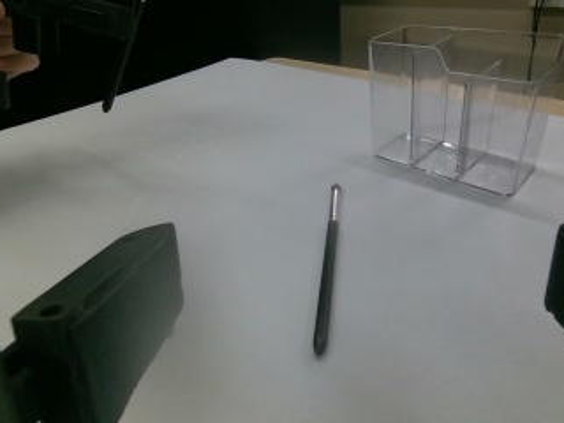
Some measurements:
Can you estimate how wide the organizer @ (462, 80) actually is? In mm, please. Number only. 129
